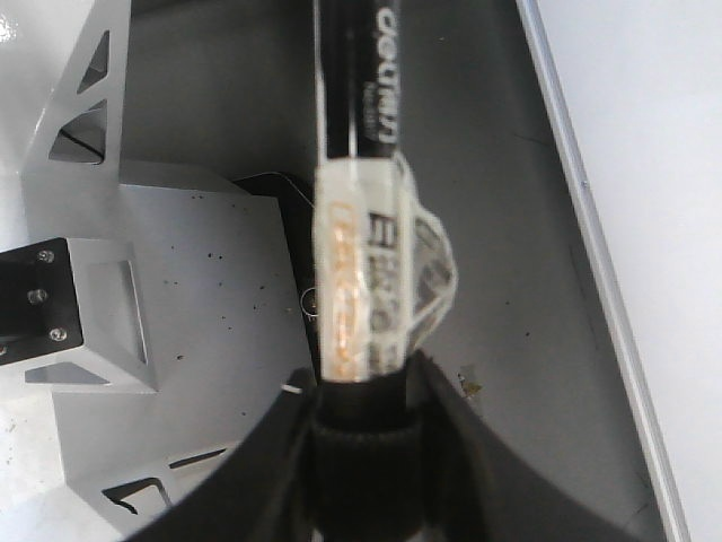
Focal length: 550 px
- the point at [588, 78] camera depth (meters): 0.390
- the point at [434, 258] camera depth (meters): 0.110
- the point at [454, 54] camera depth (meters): 1.118
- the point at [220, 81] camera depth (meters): 1.160
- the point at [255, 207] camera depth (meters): 0.842
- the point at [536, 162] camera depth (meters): 1.074
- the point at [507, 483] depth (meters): 0.070
